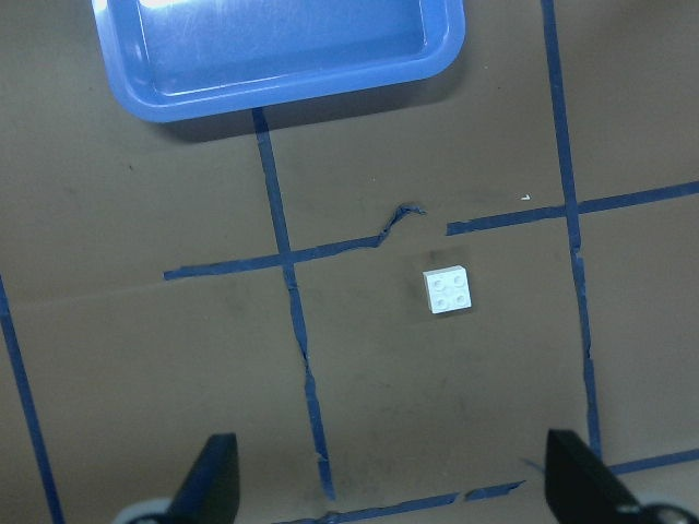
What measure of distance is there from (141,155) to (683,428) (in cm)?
51.7

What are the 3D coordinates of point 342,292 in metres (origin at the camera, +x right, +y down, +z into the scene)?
(-0.008, 0.025, 0.424)

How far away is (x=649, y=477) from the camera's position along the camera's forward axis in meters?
0.451

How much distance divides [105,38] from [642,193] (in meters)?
0.435

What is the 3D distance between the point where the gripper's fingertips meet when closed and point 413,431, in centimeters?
29.7

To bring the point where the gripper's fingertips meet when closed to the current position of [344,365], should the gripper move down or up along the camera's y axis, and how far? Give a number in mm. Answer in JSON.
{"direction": "down", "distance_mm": 30}

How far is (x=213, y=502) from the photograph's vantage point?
0.121 meters

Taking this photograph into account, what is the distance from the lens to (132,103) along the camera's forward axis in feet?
1.215

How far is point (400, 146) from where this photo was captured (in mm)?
410

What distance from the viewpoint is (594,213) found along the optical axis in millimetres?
420

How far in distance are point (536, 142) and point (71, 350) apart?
1.385 feet

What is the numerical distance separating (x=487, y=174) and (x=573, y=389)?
20.0cm

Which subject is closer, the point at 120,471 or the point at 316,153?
the point at 316,153

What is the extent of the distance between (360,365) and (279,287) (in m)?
0.096

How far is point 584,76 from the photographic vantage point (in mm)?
406

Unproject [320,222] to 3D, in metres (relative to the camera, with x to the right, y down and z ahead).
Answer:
(-0.026, -0.033, 0.416)

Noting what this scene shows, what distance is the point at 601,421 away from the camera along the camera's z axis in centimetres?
44.3

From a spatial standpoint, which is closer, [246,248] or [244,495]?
[246,248]

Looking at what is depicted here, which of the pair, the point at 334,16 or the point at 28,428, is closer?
the point at 334,16

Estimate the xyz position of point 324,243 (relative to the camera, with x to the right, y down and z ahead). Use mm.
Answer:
(-22, -15, 419)

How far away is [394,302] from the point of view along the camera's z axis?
0.426 meters

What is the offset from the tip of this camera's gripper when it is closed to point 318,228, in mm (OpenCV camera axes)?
(-39, -85, 257)

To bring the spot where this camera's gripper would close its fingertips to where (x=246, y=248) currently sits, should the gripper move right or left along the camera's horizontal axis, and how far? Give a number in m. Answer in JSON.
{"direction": "left", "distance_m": 0.099}

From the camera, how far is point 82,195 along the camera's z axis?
0.410 m

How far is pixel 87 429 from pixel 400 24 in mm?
424
